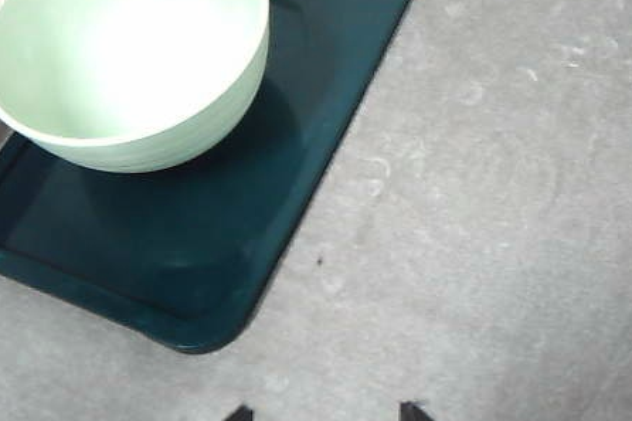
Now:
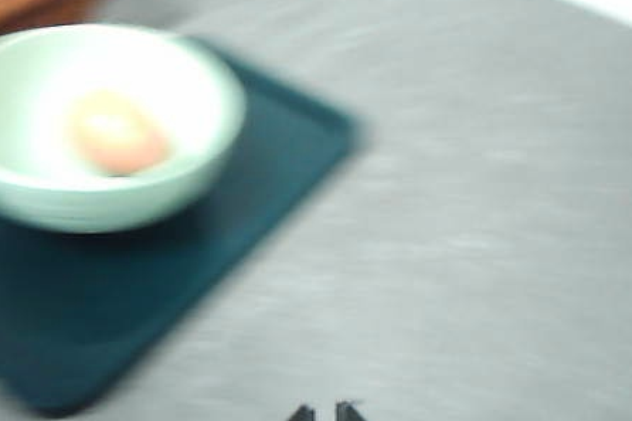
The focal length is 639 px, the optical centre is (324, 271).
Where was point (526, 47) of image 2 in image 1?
out of view
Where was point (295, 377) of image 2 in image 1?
[426, 258]
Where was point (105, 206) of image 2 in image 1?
[189, 136]
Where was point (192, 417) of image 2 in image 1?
[334, 323]
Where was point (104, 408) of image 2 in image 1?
[250, 333]
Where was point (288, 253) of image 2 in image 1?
[387, 120]
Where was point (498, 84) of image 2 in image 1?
out of view
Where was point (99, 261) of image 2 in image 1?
[201, 184]
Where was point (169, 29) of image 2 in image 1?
out of view
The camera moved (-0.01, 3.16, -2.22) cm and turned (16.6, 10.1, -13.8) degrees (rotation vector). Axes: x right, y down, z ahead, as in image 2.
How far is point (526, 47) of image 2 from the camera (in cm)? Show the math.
In image 1: out of view, so can't triangulate
Estimated depth ≈ 54.7 cm
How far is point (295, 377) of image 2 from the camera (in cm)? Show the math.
In image 1: (426, 258)
Lens distortion: small
With the camera's turn undone = (426, 258) rotated by (-16.6, -10.1, 13.8) degrees = (292, 457)
Parallax in y = 457 − 377 = 80 px
Pixels from centre = 457 − 271 = 186 px
Depth = (focal length × move down − pixels from centre × move ahead) ÷ parallax = (639 × 3.16 − 186 × (-2.22)) ÷ 80 = (2019.24 − (-412.92)) ÷ 80 = 2432.16 ÷ 80 = 30.4 cm
